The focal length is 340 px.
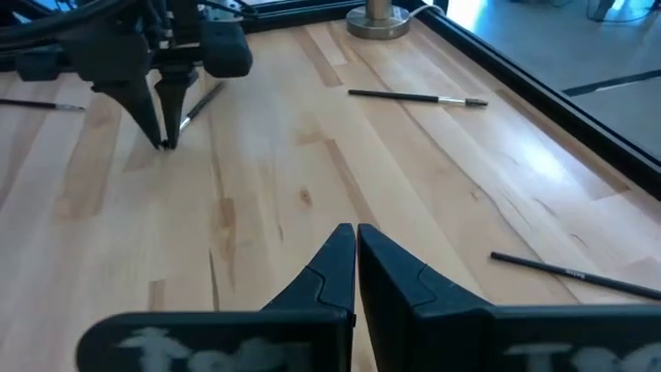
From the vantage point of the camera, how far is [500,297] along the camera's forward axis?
22.3 cm

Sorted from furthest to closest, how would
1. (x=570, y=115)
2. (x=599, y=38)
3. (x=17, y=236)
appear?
(x=599, y=38)
(x=570, y=115)
(x=17, y=236)

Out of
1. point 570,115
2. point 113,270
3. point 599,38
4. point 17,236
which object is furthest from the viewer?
point 599,38

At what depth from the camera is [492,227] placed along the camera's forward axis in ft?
0.861

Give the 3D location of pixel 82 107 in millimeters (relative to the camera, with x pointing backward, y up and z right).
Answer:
(-405, 91, -300)

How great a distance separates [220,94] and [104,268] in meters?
0.241

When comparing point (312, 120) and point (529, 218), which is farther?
point (312, 120)

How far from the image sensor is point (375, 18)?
510 millimetres

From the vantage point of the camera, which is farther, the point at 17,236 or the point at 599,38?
the point at 599,38

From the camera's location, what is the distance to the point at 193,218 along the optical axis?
28.1cm

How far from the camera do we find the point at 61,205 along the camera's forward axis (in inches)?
11.65

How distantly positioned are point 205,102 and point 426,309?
1.303 ft

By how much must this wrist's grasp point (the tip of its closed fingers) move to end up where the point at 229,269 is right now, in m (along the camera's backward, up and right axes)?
(-0.137, -0.045, -0.083)

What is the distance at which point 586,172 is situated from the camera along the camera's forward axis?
0.299m

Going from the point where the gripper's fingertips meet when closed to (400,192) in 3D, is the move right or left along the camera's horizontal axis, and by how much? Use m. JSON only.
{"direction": "right", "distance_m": 0.051}

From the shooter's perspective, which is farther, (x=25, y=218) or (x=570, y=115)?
(x=570, y=115)

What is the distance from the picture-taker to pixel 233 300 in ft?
0.752

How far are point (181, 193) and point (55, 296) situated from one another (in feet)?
0.373

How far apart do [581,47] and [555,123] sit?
8.394 feet

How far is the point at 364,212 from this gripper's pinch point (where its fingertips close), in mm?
170

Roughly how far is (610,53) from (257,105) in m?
2.740

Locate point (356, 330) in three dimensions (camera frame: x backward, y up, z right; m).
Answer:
(-0.212, -0.093, 0.018)

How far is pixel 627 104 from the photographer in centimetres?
178.1

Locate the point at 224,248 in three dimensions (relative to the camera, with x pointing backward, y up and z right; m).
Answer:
(-0.259, -0.051, -0.080)

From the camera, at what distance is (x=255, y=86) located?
0.425 meters

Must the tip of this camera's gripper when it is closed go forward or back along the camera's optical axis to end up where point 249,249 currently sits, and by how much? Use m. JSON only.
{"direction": "forward", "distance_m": 0.148}

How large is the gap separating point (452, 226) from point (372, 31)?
352mm
